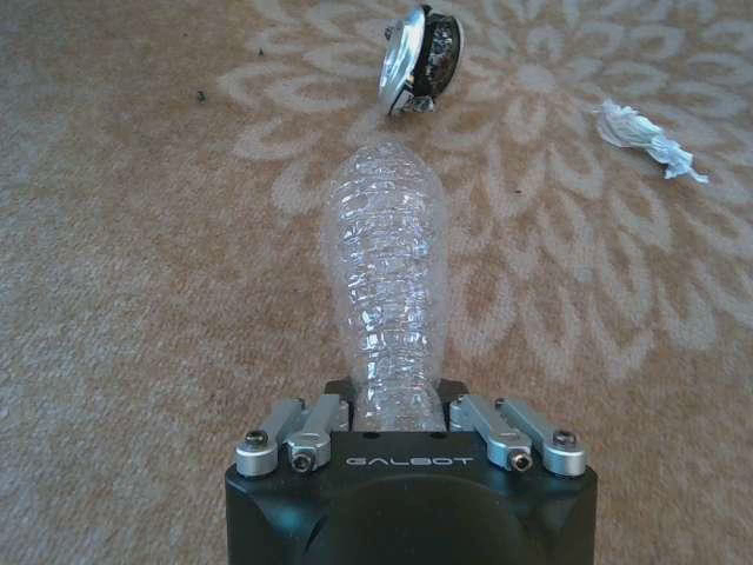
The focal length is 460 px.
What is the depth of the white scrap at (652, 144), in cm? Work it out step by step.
Actual span ≈ 9.0 cm
Edge pixels: (598, 111), (707, 179)
Apparent span = √((707 - 598)² + (179 - 111)²) = 128 px
Depth = focal length · actual span / apparent span = 460 · 9.0 / 128 = 32.3 cm
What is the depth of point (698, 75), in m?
0.37
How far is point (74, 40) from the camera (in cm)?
32.1
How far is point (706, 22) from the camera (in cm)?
40.0
